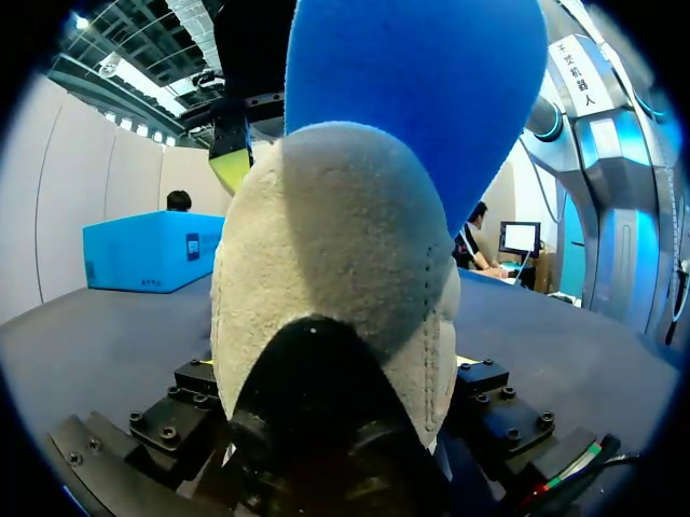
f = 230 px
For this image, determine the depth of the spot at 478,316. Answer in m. 0.235
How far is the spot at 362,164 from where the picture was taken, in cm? 5.3
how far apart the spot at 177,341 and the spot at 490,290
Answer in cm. 45.1
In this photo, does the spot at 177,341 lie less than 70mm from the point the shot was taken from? No.
